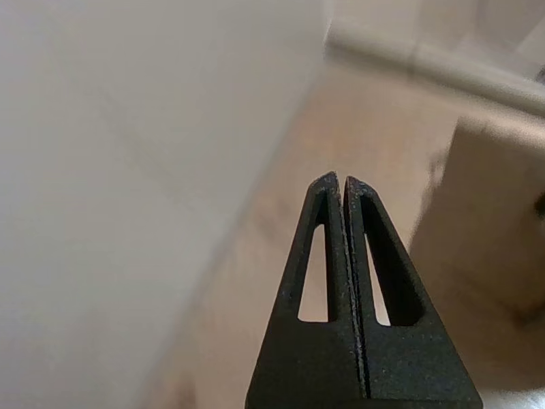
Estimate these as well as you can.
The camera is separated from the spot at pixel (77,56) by 40.9 cm.
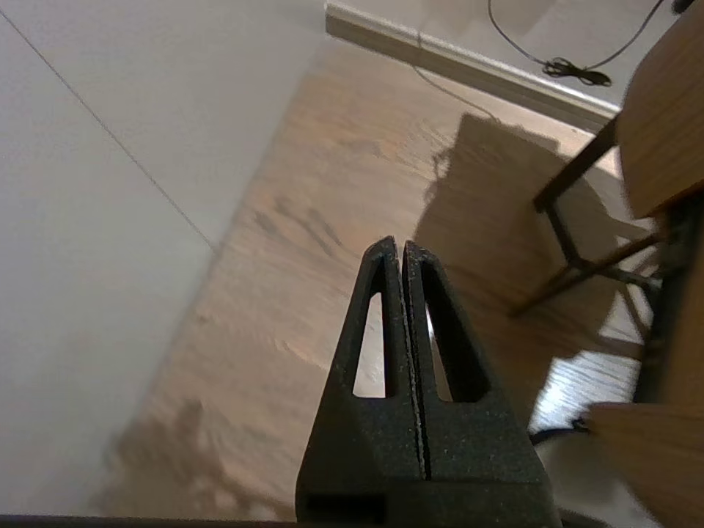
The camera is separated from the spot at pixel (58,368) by 56.8 cm.
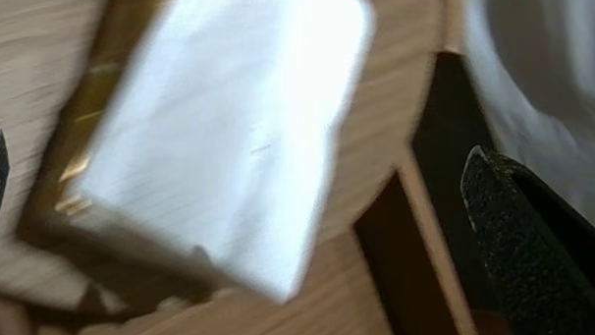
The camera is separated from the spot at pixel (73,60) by 28.6 cm.
